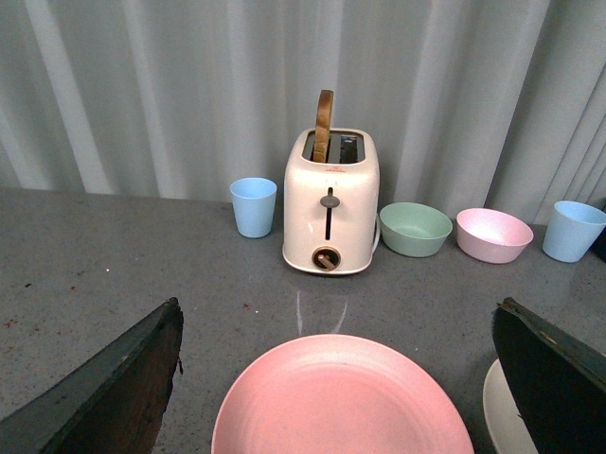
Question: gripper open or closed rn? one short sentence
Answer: The gripper is open.

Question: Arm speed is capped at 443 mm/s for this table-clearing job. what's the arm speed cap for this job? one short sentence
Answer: The arm speed cap is 443 mm/s.

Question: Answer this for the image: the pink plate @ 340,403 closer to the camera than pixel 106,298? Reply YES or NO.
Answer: YES

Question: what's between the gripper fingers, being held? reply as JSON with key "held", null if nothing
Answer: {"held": null}

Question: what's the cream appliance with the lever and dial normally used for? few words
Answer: toasting bread

